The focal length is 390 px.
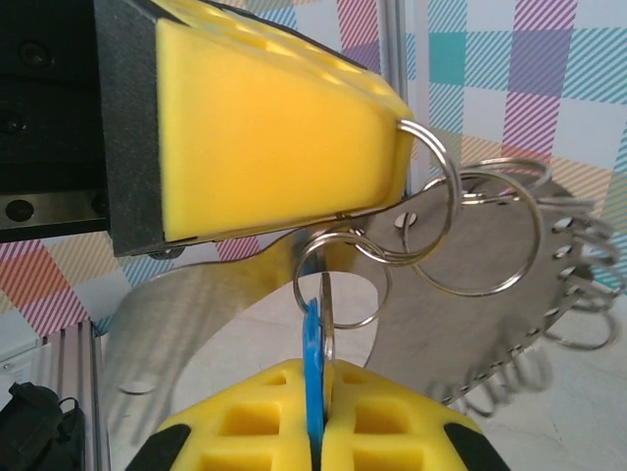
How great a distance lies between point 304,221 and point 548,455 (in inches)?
18.48

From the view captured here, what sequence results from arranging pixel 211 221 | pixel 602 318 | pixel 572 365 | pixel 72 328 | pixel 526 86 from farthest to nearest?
pixel 72 328, pixel 526 86, pixel 602 318, pixel 572 365, pixel 211 221

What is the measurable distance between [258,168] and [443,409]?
5.3cm

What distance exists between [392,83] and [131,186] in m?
0.821

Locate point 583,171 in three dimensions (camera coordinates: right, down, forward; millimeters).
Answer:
(401, -96, 557)

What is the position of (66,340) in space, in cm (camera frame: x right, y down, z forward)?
(-42.3, 18.1, 66.4)

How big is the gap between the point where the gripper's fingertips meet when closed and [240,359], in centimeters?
50.6

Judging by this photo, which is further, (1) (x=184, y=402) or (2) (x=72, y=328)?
(2) (x=72, y=328)

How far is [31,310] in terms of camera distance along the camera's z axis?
652mm

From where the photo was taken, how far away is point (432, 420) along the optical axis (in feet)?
0.212

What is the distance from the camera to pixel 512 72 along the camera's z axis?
0.594 metres

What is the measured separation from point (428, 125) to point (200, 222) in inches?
32.17

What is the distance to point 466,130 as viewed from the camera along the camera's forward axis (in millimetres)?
716

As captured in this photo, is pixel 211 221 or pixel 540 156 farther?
pixel 540 156

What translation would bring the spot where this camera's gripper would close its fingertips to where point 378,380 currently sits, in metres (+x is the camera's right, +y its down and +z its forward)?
(0.013, -0.005, -0.013)

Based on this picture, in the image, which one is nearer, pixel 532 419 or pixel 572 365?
pixel 532 419

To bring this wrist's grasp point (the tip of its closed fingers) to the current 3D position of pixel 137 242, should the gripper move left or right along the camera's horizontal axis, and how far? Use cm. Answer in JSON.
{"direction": "left", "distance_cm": 3.6}

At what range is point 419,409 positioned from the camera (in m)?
0.068

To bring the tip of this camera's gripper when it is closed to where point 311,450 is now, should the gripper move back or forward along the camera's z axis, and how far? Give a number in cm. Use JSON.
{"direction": "back", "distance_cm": 3.2}

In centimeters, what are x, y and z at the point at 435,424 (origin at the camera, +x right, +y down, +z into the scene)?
(2.1, 3.1, 6.3)

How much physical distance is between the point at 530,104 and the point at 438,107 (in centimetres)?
19.6

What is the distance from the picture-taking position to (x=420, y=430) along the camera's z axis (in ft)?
0.208

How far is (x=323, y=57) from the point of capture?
83mm

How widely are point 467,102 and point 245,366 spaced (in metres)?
0.588

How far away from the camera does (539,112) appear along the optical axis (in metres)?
0.582

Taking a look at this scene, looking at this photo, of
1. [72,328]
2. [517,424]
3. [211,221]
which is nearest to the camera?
[211,221]

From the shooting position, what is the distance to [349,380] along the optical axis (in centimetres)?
8.2
